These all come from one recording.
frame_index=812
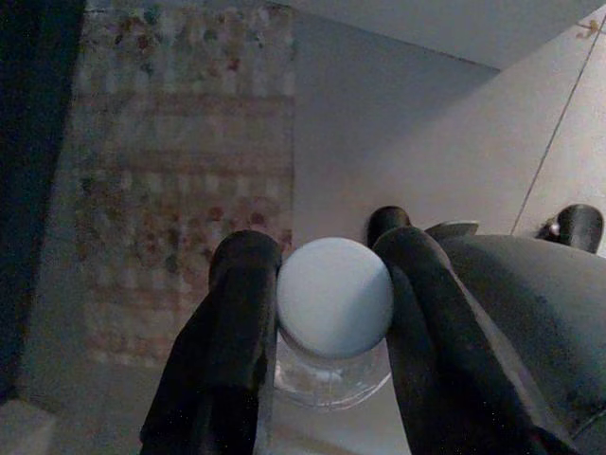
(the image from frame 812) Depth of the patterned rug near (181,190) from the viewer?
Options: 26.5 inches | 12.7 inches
26.5 inches
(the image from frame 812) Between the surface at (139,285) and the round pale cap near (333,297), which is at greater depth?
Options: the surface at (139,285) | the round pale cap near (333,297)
the surface at (139,285)
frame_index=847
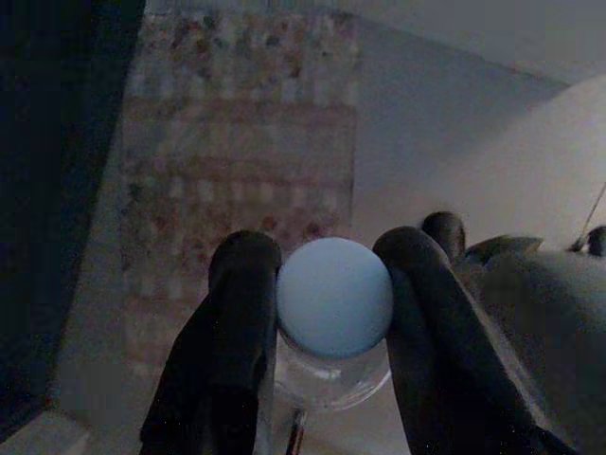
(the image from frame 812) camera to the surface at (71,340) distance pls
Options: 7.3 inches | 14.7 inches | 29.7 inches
29.7 inches
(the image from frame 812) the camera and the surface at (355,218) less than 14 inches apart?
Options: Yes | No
No
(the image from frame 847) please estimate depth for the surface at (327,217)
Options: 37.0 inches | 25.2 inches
25.2 inches
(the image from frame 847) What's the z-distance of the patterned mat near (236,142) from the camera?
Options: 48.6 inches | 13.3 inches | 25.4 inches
25.4 inches
